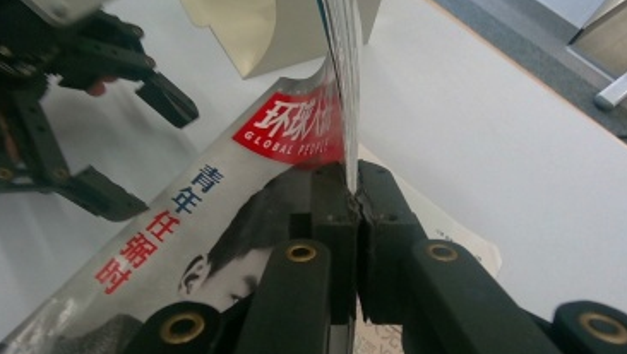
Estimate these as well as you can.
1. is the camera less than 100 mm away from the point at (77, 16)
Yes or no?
No.
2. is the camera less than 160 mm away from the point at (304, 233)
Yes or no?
Yes.
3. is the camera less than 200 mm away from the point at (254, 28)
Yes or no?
No.
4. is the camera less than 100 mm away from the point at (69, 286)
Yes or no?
No.
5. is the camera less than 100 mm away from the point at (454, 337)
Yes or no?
Yes.
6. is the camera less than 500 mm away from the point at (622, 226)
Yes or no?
Yes.
